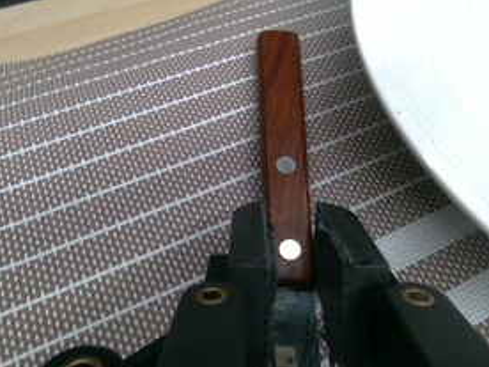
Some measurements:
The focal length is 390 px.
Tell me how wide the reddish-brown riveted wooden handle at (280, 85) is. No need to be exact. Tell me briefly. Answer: Somewhere near 1 cm.
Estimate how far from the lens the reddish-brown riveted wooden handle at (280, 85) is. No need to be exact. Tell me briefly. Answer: Estimated at 12 cm.
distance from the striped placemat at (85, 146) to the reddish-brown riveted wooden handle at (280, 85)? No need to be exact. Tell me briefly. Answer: Straight line: 7 cm.
